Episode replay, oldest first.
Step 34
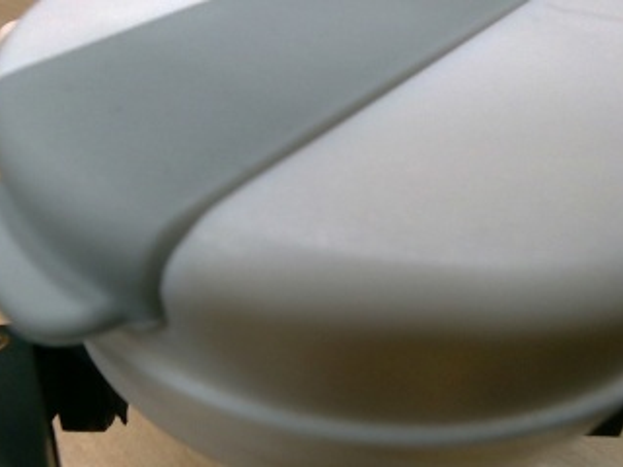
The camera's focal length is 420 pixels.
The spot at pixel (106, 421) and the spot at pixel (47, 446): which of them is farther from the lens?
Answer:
spot at pixel (106, 421)
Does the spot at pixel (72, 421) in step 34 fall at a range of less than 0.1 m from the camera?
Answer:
yes
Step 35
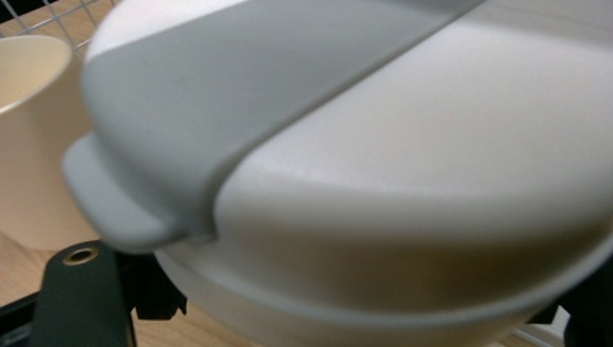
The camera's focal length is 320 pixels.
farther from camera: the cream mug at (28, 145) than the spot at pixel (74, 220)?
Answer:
no
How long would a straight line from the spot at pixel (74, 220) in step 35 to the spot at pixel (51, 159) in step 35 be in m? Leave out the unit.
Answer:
0.040
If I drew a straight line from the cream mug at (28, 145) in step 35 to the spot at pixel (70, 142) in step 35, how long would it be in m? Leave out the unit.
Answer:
0.016
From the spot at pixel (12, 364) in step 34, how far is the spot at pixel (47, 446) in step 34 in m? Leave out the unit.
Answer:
0.020
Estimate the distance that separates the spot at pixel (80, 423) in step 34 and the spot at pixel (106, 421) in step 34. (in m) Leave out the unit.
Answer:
0.004
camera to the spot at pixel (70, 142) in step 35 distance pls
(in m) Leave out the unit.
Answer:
0.145
